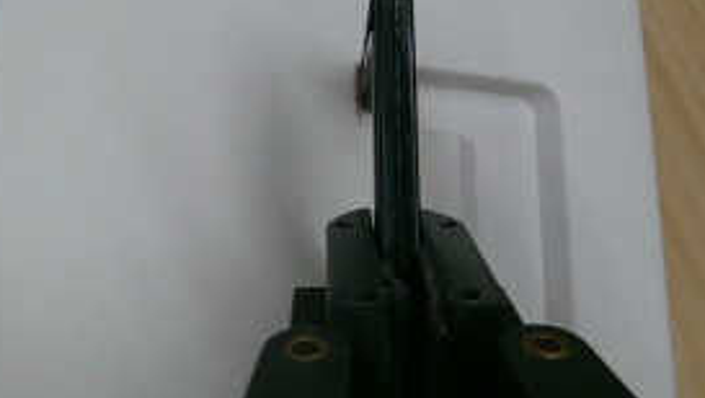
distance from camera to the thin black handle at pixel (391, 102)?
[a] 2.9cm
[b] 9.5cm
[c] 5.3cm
b
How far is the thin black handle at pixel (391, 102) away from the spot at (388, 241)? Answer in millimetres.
23mm.
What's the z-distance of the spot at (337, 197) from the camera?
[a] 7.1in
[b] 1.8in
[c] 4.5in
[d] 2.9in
a
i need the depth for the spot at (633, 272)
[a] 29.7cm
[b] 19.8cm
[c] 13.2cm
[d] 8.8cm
b
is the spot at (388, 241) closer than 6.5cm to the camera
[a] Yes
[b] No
b
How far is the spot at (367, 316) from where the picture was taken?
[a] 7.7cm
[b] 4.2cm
a
